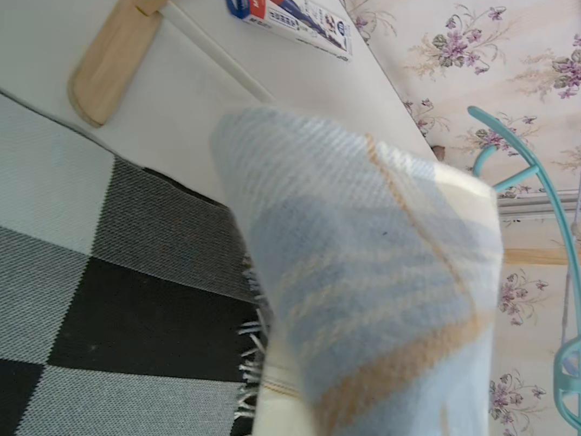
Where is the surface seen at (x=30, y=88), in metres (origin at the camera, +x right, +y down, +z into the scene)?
(-0.172, -0.083, 0.302)

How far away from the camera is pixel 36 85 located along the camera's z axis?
0.997 feet

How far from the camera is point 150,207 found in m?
0.34

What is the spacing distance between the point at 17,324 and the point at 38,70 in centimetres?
16.3

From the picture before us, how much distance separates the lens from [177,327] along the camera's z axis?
0.35 m

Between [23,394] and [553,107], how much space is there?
76.2 centimetres

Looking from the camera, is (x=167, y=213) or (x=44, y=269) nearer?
(x=44, y=269)

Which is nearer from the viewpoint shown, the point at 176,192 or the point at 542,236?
the point at 176,192

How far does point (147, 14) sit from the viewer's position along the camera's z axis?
1.122ft

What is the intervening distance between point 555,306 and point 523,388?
176mm

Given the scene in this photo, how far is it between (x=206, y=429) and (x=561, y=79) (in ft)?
2.23

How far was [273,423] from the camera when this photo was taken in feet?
1.25

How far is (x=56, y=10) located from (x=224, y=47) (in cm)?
13.7

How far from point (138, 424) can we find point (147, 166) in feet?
0.65

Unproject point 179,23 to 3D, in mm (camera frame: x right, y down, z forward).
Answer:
(-94, -162, 363)

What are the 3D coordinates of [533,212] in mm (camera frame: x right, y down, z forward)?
(581, -13, 772)

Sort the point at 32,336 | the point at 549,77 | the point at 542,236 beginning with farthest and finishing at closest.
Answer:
1. the point at 542,236
2. the point at 549,77
3. the point at 32,336

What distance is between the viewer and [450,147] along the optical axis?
0.75 meters

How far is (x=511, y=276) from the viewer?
76.1 centimetres

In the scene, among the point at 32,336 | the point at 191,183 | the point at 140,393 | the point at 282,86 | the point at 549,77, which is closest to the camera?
the point at 32,336

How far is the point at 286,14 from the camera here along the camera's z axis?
447 millimetres

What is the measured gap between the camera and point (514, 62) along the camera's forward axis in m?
0.54

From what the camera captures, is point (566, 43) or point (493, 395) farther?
point (493, 395)
